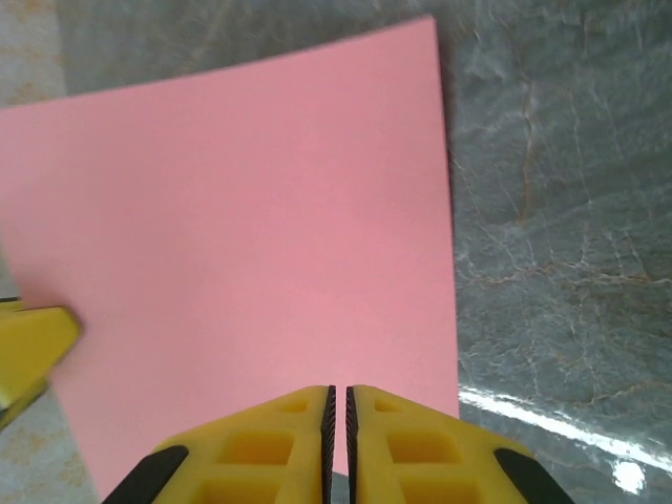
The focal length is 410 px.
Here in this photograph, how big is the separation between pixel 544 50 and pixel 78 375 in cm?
22.7

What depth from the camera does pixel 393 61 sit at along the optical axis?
0.461 feet

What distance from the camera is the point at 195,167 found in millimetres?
170

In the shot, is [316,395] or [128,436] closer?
[316,395]

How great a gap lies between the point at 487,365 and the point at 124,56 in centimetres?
40.1

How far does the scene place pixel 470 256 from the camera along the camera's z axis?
5.57 inches

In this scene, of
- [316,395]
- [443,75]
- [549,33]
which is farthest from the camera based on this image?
[443,75]

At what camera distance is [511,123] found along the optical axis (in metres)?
0.126

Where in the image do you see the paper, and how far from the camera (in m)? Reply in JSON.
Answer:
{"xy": [264, 210], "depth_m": 0.170}

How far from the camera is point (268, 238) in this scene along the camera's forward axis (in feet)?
0.562

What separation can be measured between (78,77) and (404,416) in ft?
1.956

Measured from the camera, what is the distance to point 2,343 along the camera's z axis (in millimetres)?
160

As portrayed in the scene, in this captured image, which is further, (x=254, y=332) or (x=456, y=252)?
(x=254, y=332)

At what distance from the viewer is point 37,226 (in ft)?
0.574

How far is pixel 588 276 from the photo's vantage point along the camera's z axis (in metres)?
0.115

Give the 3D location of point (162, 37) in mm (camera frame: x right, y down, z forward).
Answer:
(-134, -159, 306)

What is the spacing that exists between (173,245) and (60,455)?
0.671m

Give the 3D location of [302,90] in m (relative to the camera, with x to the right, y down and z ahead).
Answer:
(-0.014, -0.060, 0.157)
